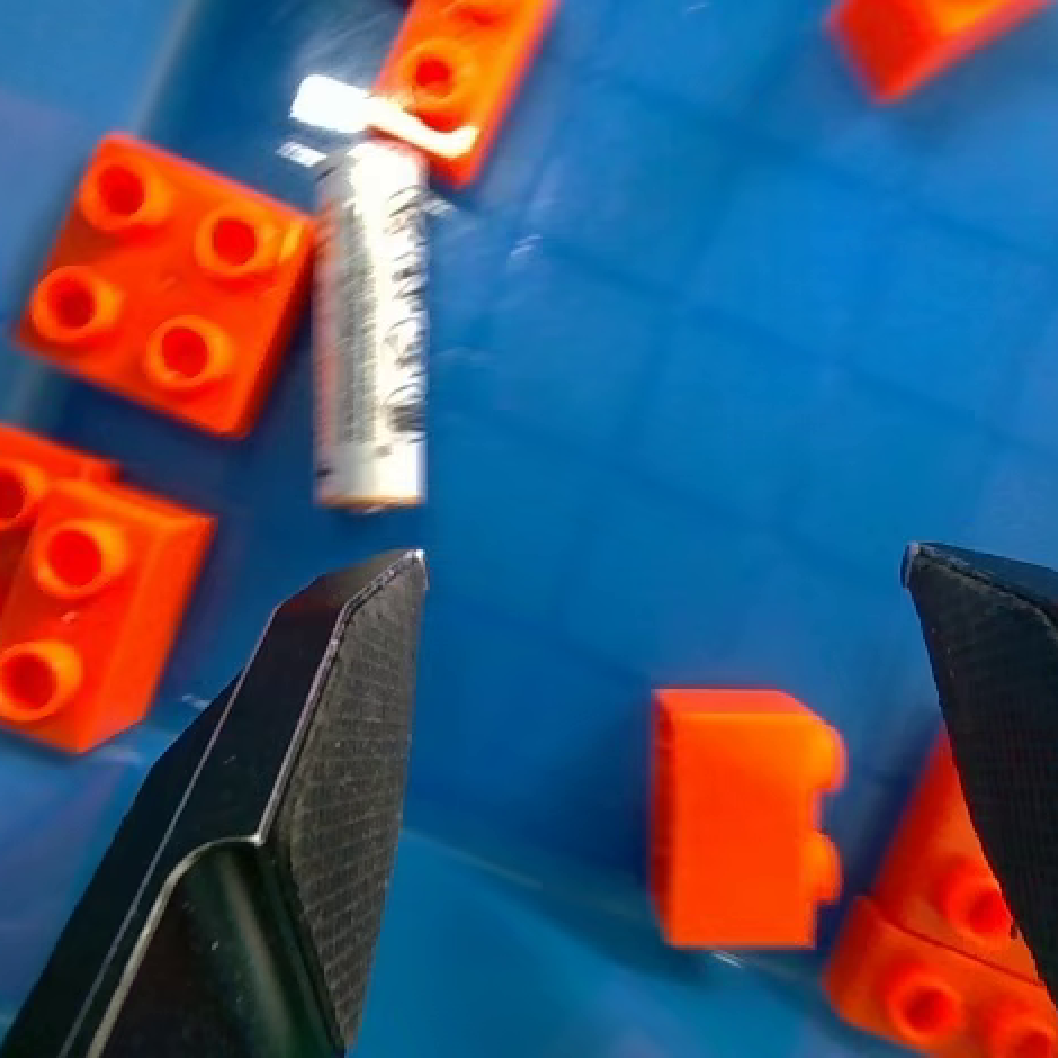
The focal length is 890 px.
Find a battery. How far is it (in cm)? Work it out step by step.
Location: (370, 314)
Endpoints: (370, 140), (370, 509)
Size in the image = 509 - 140 = 369 px
Real size ~ 4.6 cm
Depth = focal length * real size / size in the image = 890 * 4.6 / 369 = 11.1 cm
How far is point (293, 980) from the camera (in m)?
0.062
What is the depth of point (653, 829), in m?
0.122
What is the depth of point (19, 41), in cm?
11.1
